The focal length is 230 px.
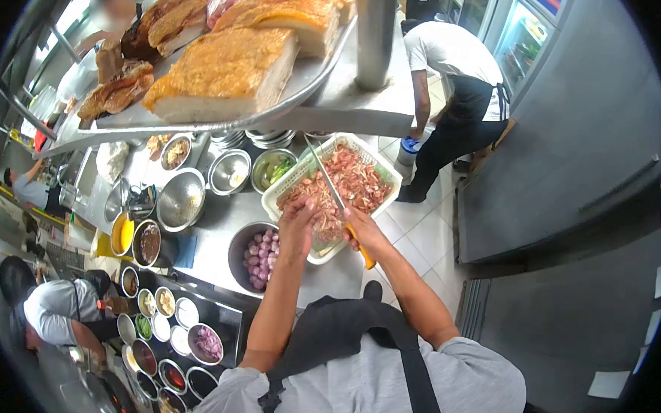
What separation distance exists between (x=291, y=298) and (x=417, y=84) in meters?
0.97

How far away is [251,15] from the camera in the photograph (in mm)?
133

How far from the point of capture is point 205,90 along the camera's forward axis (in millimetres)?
108

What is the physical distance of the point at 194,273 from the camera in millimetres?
691

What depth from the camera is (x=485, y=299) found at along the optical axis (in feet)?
3.13

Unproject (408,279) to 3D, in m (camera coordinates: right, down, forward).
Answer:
(0.165, 0.155, 0.450)

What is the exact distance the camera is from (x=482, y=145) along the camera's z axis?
80.3cm

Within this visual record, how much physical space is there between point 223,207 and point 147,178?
18.50 inches

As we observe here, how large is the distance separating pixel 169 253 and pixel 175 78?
0.80 m

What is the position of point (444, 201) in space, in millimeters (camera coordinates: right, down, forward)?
(835, -33, 1541)

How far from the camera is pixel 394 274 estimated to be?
1.505ft

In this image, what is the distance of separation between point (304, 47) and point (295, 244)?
37.7cm

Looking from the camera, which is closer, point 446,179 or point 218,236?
point 218,236

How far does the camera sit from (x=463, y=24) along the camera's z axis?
1320mm

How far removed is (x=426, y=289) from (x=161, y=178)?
3.261 ft

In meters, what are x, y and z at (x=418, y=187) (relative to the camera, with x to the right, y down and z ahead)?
(0.553, -0.119, 1.375)

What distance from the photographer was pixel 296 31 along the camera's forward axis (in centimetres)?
13.8

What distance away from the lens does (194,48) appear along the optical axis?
0.12 m

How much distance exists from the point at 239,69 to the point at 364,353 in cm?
34.1
